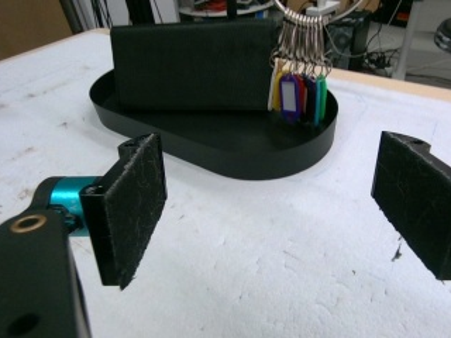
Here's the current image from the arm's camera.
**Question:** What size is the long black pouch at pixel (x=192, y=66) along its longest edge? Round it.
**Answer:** 18 cm

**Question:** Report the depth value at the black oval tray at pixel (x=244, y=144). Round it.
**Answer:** 30 cm

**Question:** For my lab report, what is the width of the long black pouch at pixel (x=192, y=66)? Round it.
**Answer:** 9 cm

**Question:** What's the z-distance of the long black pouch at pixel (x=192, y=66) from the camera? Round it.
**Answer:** 33 cm

